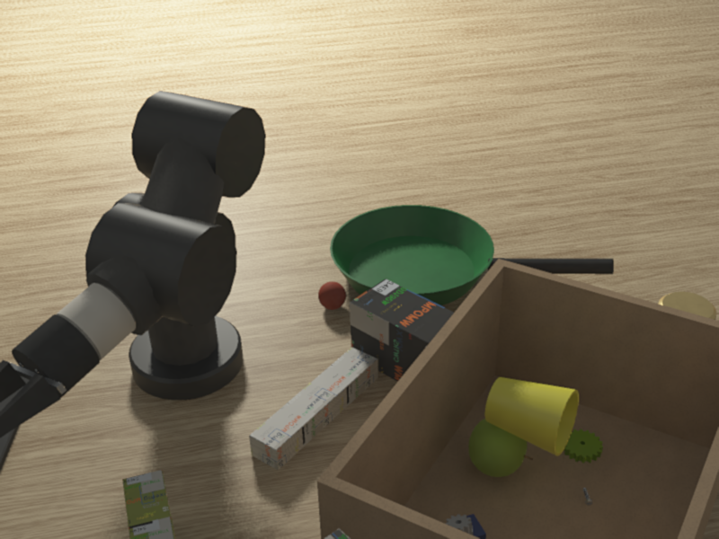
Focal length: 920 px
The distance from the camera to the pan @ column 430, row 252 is 1402 mm.
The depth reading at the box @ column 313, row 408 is 1079 mm.
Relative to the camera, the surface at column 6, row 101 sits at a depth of 1924 mm.
